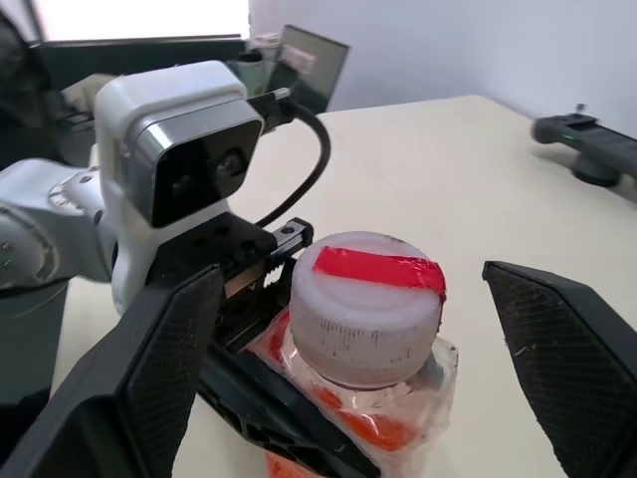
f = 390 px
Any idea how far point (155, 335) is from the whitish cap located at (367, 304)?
4.8 cm
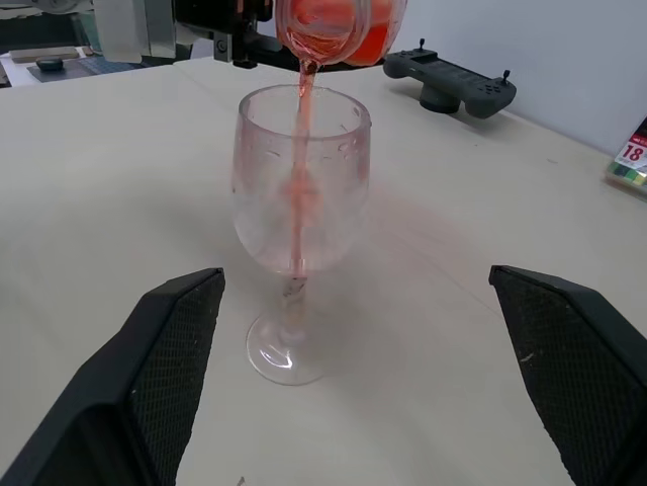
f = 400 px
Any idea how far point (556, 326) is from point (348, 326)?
23.0 cm
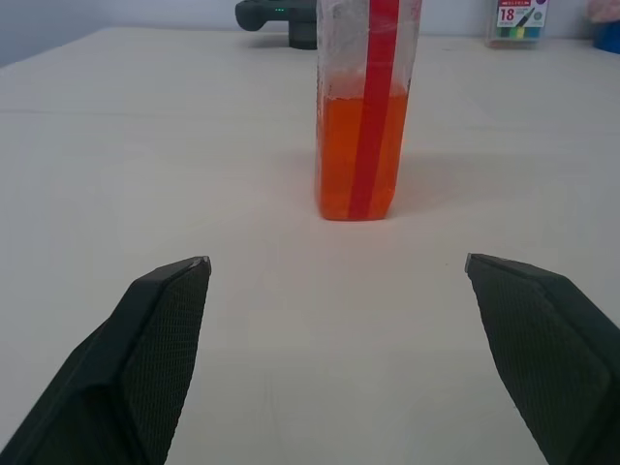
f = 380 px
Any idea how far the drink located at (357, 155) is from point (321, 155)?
1.9 cm
